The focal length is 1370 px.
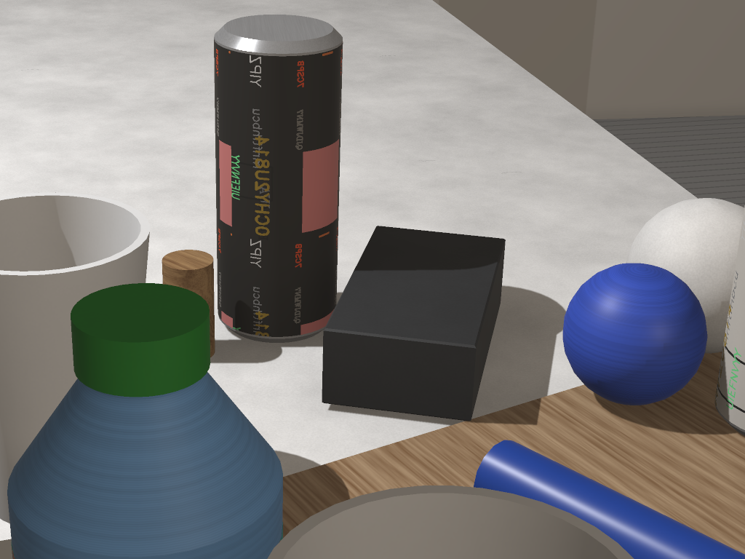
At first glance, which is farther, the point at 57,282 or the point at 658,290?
the point at 658,290

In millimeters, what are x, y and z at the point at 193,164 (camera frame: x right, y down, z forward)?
(-105, -68, 807)

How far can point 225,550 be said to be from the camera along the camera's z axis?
0.298m

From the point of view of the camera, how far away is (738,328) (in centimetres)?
52.2

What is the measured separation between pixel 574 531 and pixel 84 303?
4.60 inches

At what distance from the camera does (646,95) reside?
4079mm

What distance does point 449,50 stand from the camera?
1063 millimetres

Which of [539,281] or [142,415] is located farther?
[539,281]

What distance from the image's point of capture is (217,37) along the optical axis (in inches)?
22.01

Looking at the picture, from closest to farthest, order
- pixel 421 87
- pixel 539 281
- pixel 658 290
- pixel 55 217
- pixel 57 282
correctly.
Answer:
pixel 57 282
pixel 55 217
pixel 658 290
pixel 539 281
pixel 421 87

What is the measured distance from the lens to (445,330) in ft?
1.757

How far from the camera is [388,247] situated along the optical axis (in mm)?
609

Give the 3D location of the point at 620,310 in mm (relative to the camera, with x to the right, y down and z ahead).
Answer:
(95, 12, 525)

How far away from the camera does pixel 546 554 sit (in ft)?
0.953

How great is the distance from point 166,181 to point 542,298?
0.243 metres

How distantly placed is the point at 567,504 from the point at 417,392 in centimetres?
10.4

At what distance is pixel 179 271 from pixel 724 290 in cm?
22.3
